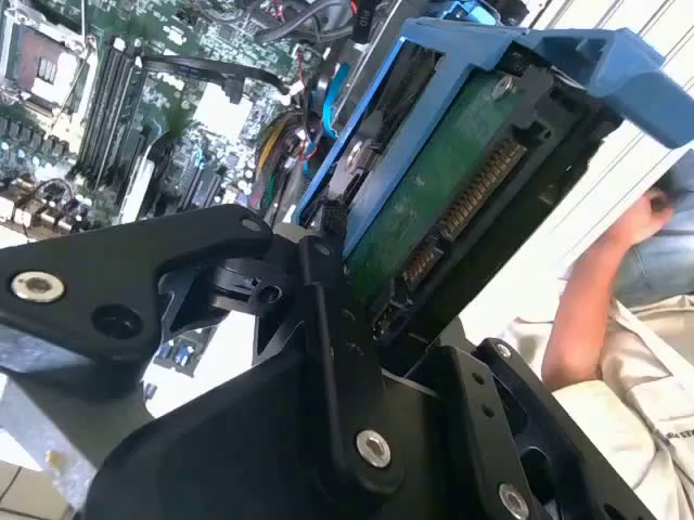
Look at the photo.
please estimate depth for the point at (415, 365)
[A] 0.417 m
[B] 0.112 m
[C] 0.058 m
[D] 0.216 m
B
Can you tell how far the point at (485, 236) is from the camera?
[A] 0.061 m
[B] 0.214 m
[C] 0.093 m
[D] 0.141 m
C
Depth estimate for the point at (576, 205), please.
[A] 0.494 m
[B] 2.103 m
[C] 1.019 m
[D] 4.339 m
A
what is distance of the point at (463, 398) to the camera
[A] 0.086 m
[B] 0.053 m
A
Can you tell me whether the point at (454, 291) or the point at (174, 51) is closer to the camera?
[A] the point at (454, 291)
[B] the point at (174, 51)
A
